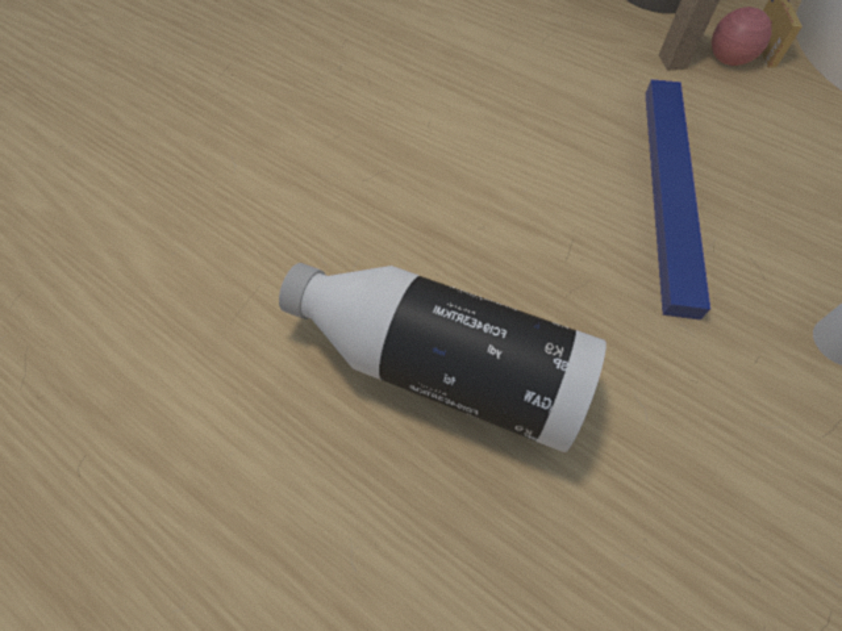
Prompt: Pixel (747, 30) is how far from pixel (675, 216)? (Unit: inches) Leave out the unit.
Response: 8

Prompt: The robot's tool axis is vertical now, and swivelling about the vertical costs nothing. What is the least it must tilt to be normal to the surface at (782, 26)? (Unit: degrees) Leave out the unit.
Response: 90

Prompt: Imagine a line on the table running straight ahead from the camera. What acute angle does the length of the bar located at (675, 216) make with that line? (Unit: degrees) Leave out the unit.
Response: 9

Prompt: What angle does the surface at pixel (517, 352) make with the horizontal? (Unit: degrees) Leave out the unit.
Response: 10

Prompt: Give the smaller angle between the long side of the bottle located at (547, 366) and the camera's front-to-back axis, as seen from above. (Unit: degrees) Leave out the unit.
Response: 67

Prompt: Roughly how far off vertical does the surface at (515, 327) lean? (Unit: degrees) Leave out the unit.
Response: 76

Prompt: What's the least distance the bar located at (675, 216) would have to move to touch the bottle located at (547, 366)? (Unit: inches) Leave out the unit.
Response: 3

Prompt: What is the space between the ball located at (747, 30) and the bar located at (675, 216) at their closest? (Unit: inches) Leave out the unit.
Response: 2

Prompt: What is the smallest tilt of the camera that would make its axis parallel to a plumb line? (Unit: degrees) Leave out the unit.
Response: 30

